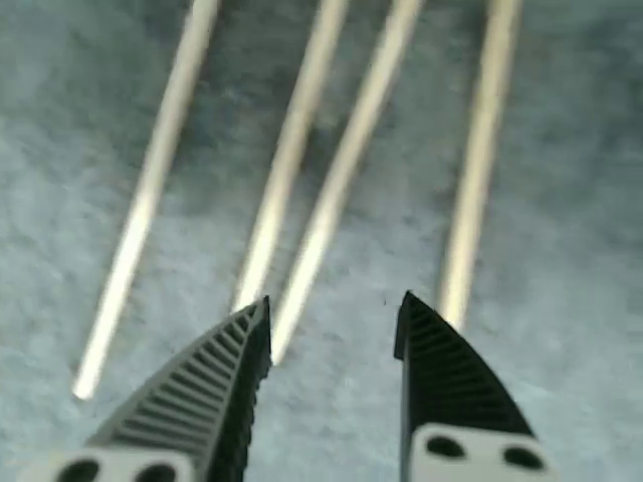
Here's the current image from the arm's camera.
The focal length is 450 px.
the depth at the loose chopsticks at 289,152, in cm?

~16.6 cm

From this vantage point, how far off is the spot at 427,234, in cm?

~17.1 cm

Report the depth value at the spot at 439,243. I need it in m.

~0.172 m

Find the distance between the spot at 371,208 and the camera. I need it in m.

~0.169 m

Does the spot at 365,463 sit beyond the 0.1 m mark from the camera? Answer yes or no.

yes

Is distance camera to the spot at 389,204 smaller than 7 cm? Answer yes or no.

no

